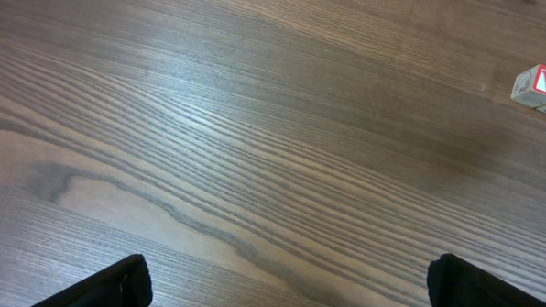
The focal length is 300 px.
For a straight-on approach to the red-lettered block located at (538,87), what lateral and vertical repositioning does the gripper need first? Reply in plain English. Roughly 9.7 inches to the right and 0.5 inches up.
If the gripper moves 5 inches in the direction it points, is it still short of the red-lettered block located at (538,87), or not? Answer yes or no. Yes
